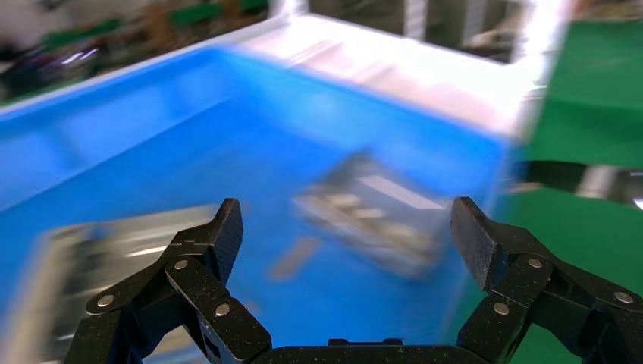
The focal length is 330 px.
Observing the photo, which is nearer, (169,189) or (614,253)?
(169,189)

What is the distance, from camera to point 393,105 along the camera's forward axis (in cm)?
32.4

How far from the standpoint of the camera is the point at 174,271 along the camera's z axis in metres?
0.10

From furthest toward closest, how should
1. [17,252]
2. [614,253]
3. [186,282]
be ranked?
[614,253] > [17,252] > [186,282]

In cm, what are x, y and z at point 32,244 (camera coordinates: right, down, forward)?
(-24.9, 5.0, 28.2)

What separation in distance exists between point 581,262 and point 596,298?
61.5 cm

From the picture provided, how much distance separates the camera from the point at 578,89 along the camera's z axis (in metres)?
1.21

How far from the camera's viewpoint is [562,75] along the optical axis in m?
1.33

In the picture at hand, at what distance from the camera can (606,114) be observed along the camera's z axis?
1.09 metres

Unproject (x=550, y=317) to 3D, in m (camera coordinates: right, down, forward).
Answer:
(0.070, 0.040, 0.100)

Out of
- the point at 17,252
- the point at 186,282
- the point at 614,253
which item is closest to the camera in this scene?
the point at 186,282

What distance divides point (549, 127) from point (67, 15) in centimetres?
277.3

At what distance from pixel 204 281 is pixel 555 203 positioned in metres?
0.80

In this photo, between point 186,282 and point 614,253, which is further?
point 614,253

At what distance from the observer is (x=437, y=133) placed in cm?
30.9

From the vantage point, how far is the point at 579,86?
4.033 ft

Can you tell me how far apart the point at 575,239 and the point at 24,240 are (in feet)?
2.64

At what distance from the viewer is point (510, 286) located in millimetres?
93

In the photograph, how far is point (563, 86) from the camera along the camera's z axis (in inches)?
48.84

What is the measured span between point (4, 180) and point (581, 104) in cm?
146.3

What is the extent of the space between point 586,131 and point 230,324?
4.760ft

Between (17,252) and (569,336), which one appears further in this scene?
(17,252)

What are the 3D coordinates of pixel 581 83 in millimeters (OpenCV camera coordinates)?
(1001, -400, 1264)
